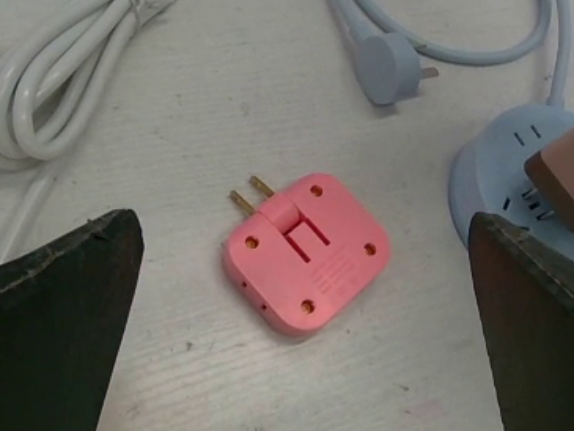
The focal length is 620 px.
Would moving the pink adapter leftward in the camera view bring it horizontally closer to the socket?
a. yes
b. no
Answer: b
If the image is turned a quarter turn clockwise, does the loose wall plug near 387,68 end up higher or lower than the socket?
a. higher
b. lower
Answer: a
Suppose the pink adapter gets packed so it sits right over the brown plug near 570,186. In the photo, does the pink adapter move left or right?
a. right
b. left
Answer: a
